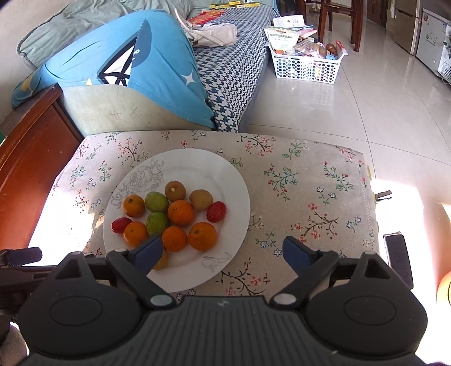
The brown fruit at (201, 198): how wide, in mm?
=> 25 millimeters
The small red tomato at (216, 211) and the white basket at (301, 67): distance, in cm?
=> 105.7 centimeters
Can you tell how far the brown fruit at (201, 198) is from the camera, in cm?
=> 24.8 centimeters
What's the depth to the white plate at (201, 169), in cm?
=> 29.4 centimeters
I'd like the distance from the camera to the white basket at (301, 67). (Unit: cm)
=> 93.2 centimeters
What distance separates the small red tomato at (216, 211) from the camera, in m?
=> 0.242 meters
